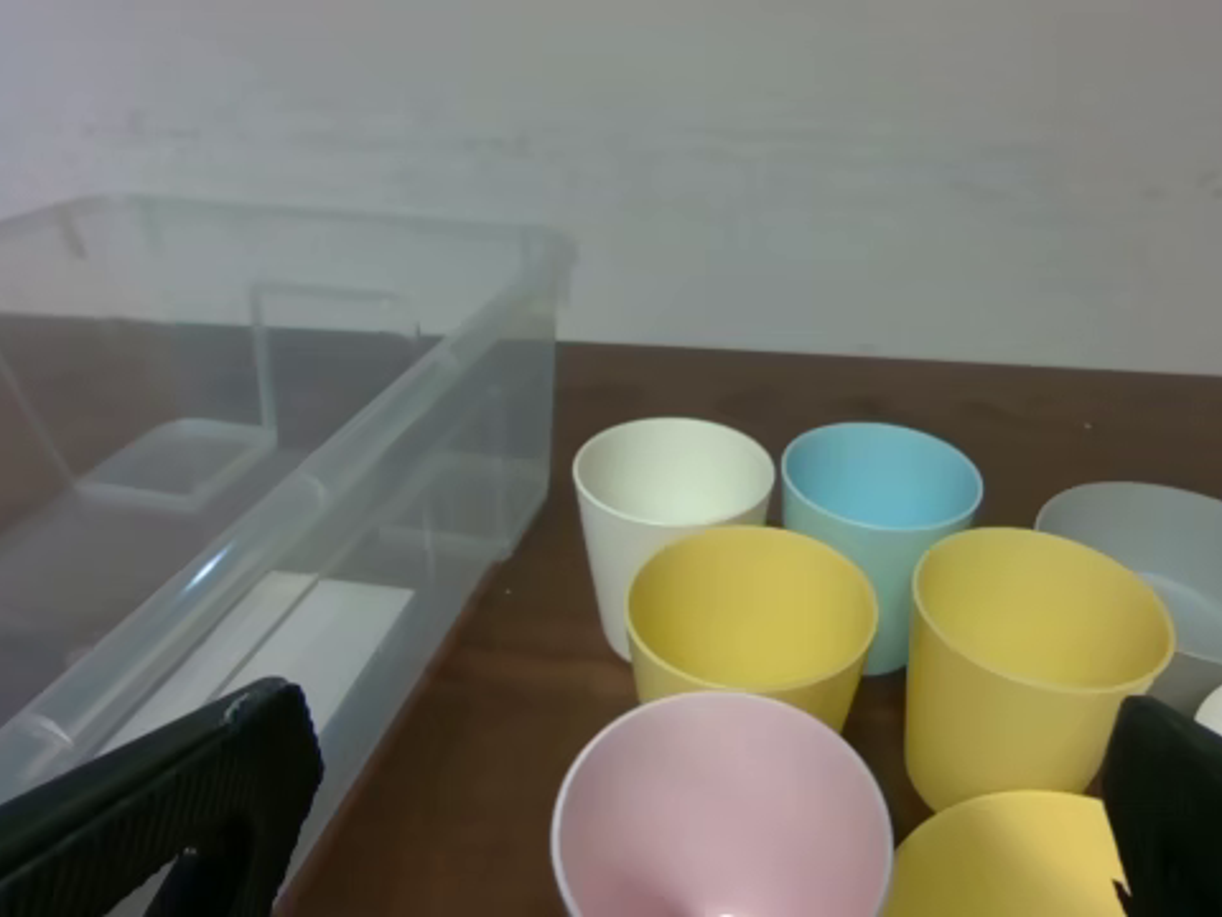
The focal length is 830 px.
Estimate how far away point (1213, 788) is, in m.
0.074
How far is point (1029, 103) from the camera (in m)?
0.513
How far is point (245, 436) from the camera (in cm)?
47.2
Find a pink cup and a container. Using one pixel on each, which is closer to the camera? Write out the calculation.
Pink cup: pixel (719, 816), depth ≈ 23.0 cm
Container: pixel (222, 393), depth ≈ 46.8 cm
Compare the depths: 23.0 < 46.8
Closer: pink cup
